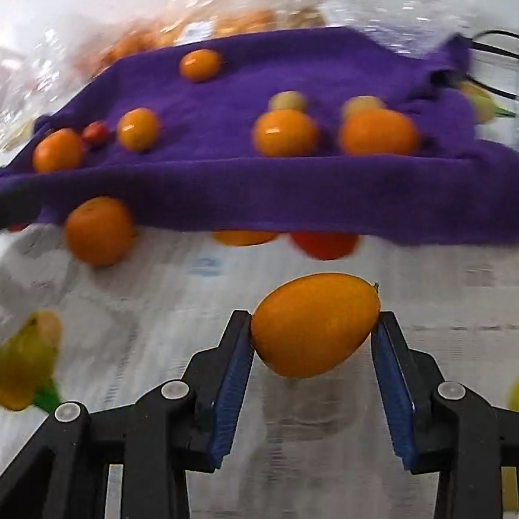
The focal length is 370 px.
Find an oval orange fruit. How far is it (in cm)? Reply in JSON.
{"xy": [315, 325], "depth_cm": 10.3}
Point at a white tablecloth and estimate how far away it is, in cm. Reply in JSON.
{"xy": [484, 299], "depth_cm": 14.3}
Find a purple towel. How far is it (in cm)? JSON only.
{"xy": [246, 175], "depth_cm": 16.8}
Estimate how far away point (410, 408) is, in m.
0.072
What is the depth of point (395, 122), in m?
0.182
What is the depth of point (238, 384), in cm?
8.6
